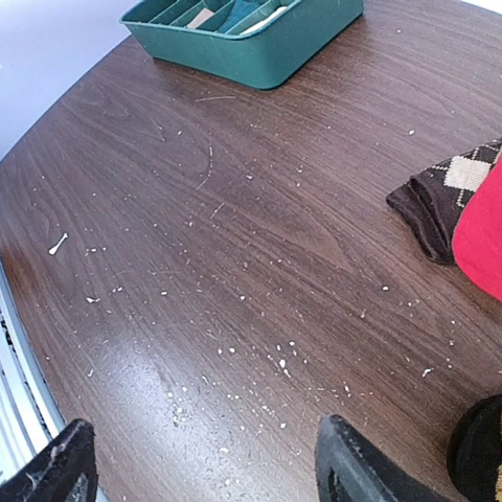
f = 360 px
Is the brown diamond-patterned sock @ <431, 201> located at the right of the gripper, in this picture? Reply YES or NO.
YES
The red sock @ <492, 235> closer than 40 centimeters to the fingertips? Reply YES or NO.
YES
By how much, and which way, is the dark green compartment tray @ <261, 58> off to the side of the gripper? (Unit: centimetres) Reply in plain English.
Probably 6.2 centimeters right.
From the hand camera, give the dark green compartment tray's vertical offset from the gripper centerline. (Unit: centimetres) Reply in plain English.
Moving 13.8 centimeters up aligns it.
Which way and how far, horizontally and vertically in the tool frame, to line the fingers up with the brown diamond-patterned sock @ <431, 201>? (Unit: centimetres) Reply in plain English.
It's 16.7 centimeters right and 3.1 centimeters up in the gripper's frame.
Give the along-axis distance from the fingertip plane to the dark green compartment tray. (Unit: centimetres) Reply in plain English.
I'd say 31.5 centimeters.
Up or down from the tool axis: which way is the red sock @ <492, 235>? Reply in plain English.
In the gripper's frame, pointing straight at the red sock @ <492, 235> requires the gripper to move up.
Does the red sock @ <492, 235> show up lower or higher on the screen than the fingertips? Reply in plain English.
In the picture, the red sock @ <492, 235> appears higher than the fingertips.
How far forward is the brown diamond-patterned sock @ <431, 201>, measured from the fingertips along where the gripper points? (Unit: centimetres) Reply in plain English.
15.4 centimeters along the approach axis.
